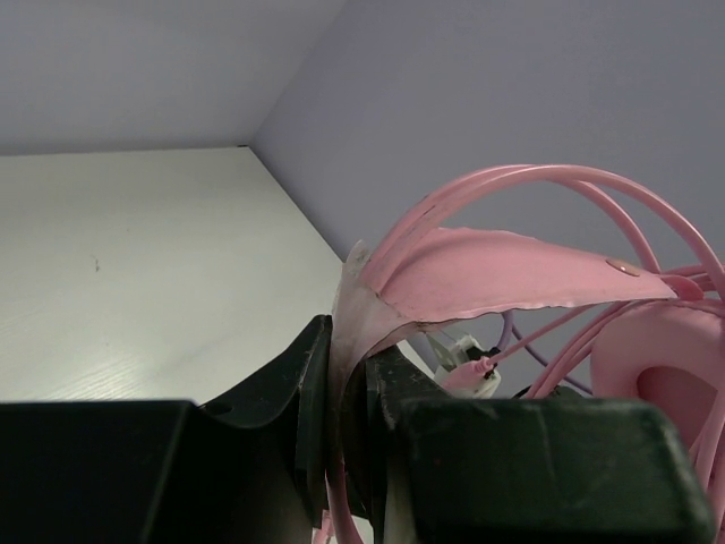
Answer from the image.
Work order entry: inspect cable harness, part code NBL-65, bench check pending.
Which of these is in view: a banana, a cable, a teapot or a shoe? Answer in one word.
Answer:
Cable
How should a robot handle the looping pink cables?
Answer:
Grip them gently and avoid pulling, kinking or snagging them.
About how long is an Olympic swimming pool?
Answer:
An Olympic swimming pool is 50 metres long.
So how far away from us is the wall near 510,92 in this picture? Roughly is fine.
Answer:
0.71 metres
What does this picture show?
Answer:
Dark gripper jaws are in front of a looping bundle of pink cables and a pink flap, with a pale flat surface and grey walls behind.
So how far away from us is pixel 198,270 in this picture? Roughly is fine.
Answer:
0.66 metres
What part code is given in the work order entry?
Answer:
The part code is NBL-65.
